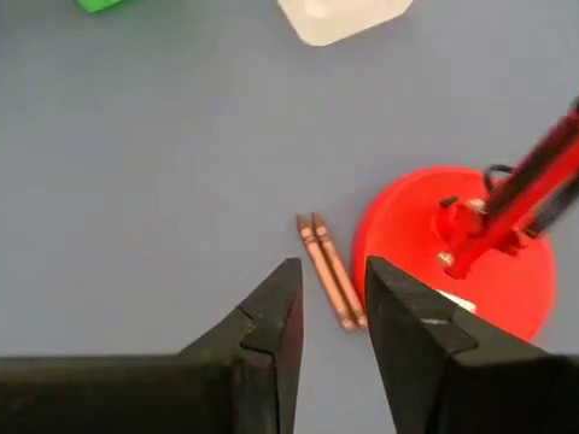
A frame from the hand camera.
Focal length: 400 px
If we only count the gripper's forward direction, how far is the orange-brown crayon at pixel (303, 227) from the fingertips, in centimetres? 17.8
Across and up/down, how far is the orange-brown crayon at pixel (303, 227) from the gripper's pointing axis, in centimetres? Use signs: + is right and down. -0.6, 5.4
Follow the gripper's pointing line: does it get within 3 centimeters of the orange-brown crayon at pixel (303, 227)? no
